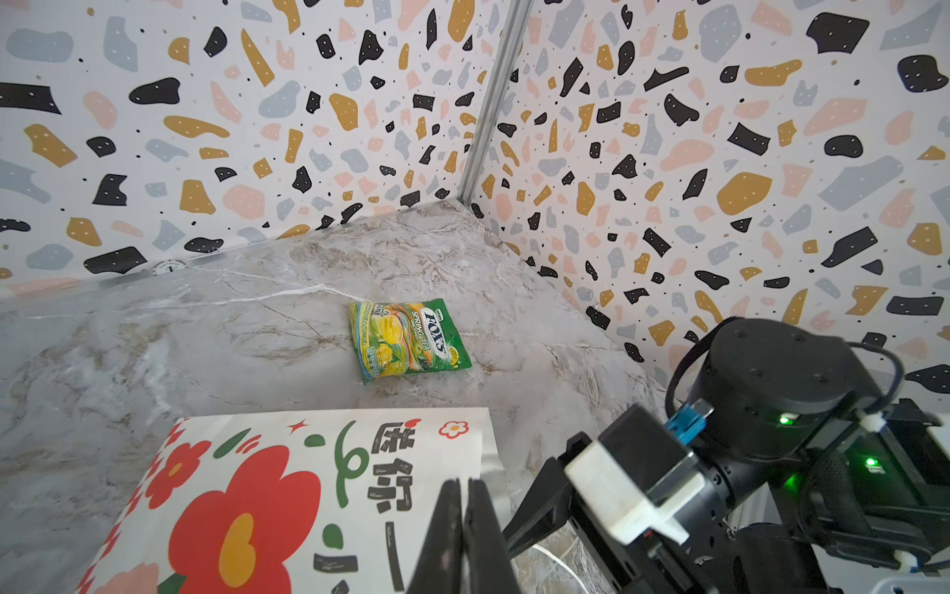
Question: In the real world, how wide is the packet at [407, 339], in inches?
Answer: Looks like 4.3 in.

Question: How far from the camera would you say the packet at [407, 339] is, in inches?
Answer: Looks like 19.0 in.

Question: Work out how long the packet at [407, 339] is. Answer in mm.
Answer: It comes to about 165 mm.

